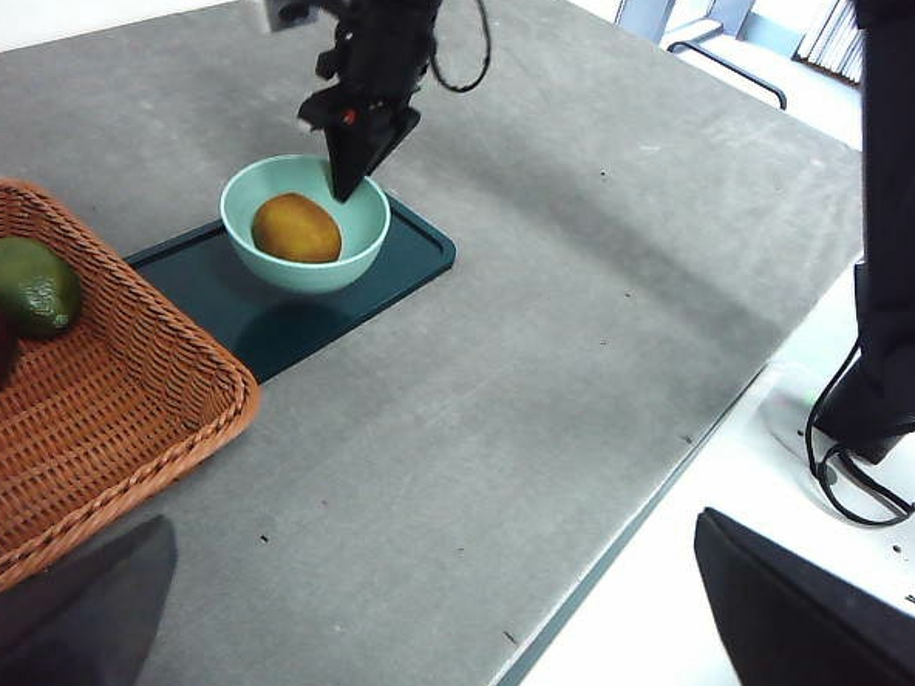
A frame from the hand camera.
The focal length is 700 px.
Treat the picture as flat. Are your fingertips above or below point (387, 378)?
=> below
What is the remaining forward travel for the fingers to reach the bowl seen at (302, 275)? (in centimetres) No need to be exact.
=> 39 centimetres
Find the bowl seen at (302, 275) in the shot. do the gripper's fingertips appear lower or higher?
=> lower
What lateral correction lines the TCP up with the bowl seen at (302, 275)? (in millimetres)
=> left 99 millimetres
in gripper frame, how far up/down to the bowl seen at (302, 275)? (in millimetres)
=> down 47 millimetres
